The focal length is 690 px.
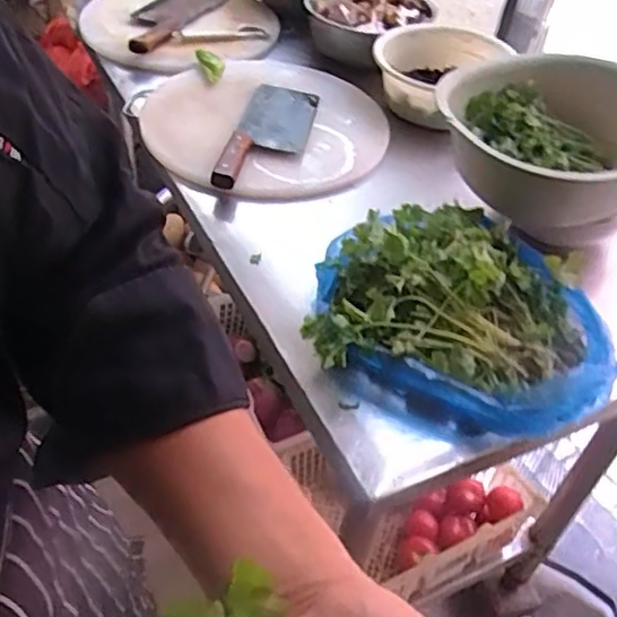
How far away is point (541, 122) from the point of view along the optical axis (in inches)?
34.41

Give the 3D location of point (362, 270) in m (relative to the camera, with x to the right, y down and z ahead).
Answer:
(0.055, -0.039, 0.712)

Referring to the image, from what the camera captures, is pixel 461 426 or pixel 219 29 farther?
pixel 219 29

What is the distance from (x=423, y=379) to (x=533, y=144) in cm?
38.2

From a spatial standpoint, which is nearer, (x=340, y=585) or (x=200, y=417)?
(x=340, y=585)

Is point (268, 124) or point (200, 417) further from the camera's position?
point (268, 124)

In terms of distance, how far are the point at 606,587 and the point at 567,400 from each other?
1.076 m

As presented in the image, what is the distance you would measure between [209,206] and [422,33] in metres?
0.496

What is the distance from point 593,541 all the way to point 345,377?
1.115 meters

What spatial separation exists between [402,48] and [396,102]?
0.484 ft

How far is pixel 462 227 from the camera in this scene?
0.723 meters

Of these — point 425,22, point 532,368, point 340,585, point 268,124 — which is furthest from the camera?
point 425,22

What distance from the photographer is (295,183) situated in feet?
3.027

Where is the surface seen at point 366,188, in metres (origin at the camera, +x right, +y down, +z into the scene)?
(0.085, -0.177, 1.011)

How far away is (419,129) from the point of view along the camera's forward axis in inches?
42.02

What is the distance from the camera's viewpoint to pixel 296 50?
1.231 meters

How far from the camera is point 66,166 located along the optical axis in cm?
32.6

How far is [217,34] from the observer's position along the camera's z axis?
1.216m

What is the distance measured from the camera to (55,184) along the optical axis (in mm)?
316

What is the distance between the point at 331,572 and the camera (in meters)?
0.318

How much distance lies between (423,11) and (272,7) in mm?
294

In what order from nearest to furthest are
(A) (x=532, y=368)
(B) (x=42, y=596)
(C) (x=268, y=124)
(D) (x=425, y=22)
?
1. (B) (x=42, y=596)
2. (A) (x=532, y=368)
3. (C) (x=268, y=124)
4. (D) (x=425, y=22)

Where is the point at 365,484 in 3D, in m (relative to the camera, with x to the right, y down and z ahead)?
(0.051, 0.158, 0.628)
